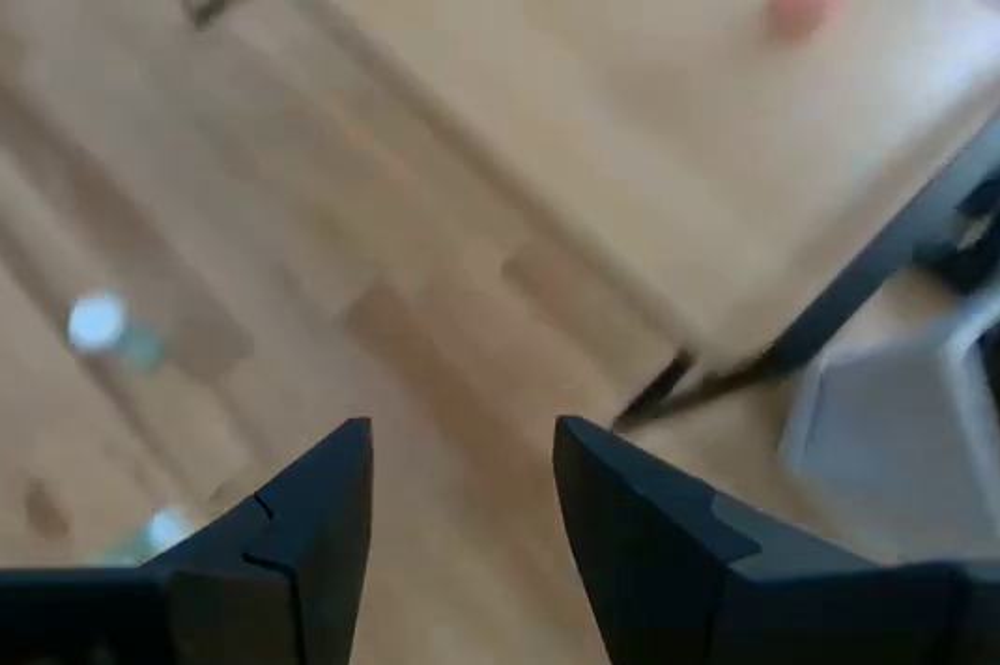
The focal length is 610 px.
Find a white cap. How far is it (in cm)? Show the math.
Pixel: (98, 311)
Edge pixels: (68, 323), (126, 323)
Size in the image = 126 - 68 = 58 px
True size: about 3.6 cm
Distance from the camera = focal length * true size / size in the image = 610 * 3.6 / 58 = 37.9 cm
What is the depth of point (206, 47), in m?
0.421
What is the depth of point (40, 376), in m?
0.362
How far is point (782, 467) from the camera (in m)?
0.340
